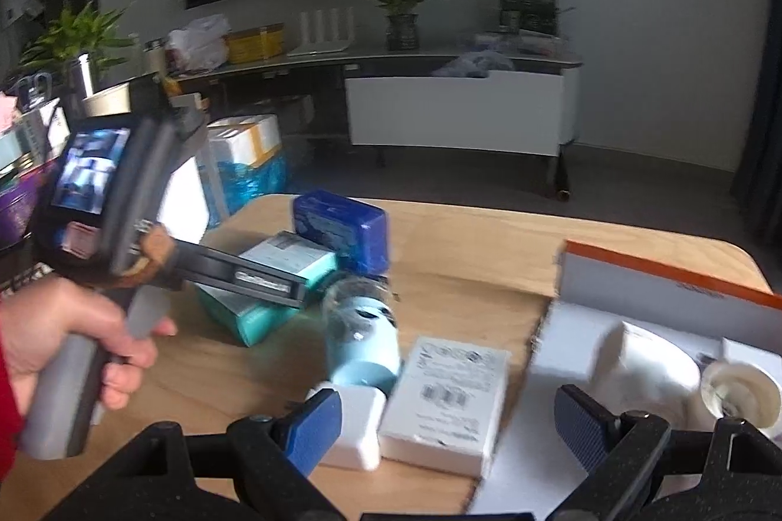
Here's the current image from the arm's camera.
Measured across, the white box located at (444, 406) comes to 6 centimetres.
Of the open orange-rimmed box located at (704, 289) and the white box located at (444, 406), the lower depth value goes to the white box.
